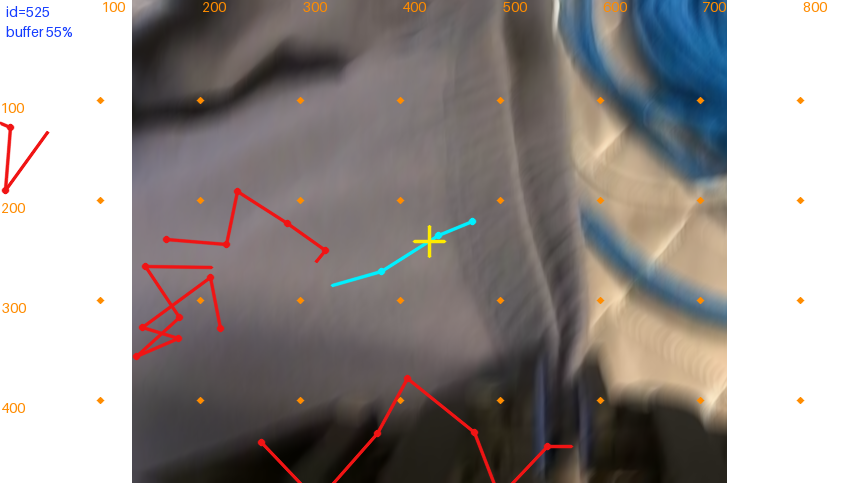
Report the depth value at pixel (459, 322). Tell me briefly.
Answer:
The distance from the camera to pixel (459, 322) is 16.1 cm.
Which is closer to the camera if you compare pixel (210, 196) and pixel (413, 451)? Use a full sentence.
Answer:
Of pixel (210, 196) and pixel (413, 451), the one in front from the camera's view is pixel (413, 451).
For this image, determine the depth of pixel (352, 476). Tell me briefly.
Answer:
The distance between the lens and pixel (352, 476) is 8.0 cm.
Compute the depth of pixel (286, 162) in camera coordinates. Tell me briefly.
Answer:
The photo places pixel (286, 162) at a depth of 22.2 cm.
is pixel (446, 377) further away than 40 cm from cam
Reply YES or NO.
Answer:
NO.
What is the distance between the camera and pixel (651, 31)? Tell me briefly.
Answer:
The z-distance from the camera to pixel (651, 31) is 25.7 cm.
